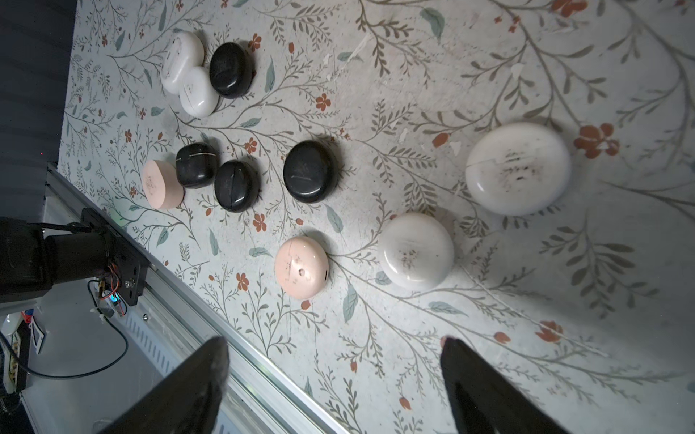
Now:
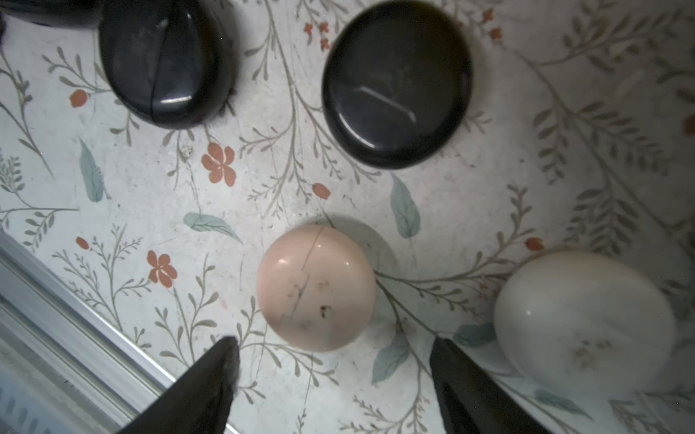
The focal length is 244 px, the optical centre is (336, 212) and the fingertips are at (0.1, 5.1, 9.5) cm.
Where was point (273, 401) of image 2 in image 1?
[300, 348]
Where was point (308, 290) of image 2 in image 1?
[292, 263]
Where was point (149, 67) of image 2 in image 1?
[229, 191]
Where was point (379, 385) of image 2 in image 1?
[349, 322]
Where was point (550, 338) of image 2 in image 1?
[390, 257]
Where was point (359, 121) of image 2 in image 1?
[297, 187]
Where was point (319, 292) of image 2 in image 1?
[297, 263]
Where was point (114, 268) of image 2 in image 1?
[224, 287]
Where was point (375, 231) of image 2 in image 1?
[325, 233]
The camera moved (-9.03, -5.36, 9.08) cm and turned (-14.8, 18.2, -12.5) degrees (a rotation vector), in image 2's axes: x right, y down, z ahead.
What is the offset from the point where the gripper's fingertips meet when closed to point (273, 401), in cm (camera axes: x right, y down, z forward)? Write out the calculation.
Match in image 1: (300, 348)
Lens distortion: small
Corrected for the turn = (300, 348) rotated by (14.8, -18.2, 12.5) degrees = (199, 266)
Disparity in y = 266 - 401 = -135 px
Pixels from centre = 266 - 212 = 54 px
Depth = (focal length × move down - pixels from centre × move ahead) / disparity = (244 × (-5.36) - 54 × 9.08) / (-135) = (-1307.84 - 490.32) / (-135) = -1798.16 / (-135) = 13.3 cm
Right of the camera ≈ -3.4 cm
Down from the camera ≈ 9.6 cm
Offset = (right, down, depth) - fingertips = (-3.4, 9.6, 13.3) - (0.1, 5.1, 9.5) = (-3.5, 4.5, 3.8) cm
Is that point where the fingertips would close? no
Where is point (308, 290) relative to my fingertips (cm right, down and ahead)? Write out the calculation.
Match in image 1: (292, 263)
Lens distortion: small
Corrected for the turn = (292, 263) rotated by (14.8, -18.2, 12.5) degrees = (201, 180)
Disparity in y = 180 - 290 = -110 px
Pixels from centre = 180 - 212 = -32 px
Depth = (focal length × move down - pixels from centre × move ahead) / disparity = (244 × (-5.36) - (-32) × 9.08) / (-110) = (-1307.84 - (-290.56)) / (-110) = -1017.28 / (-110) = 9.2 cm
Right of the camera ≈ -1.1 cm
Down from the camera ≈ 2.7 cm
Offset = (right, down, depth) - fingertips = (-1.1, 2.7, 9.2) - (0.1, 5.1, 9.5) = (-1.2, -2.4, -0.3) cm
Is that point where the fingertips would close? no
